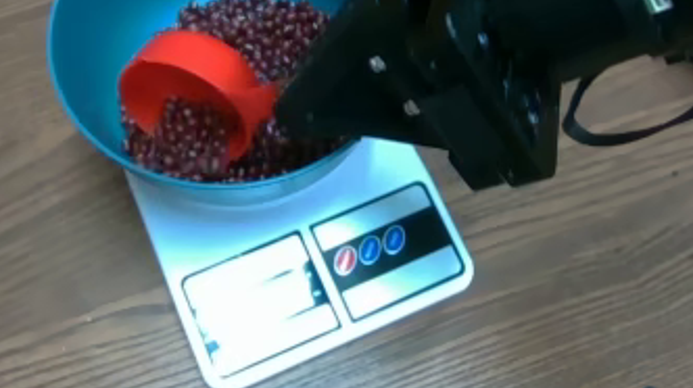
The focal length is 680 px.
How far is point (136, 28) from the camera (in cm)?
36.9
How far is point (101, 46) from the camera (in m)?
0.348
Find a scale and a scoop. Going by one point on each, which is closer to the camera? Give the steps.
Scale: at (297, 293), depth: about 35.1 cm
Scoop: at (186, 88), depth: about 29.6 cm
Comparison: 29.6 < 35.1
Answer: scoop
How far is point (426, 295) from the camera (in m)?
0.355
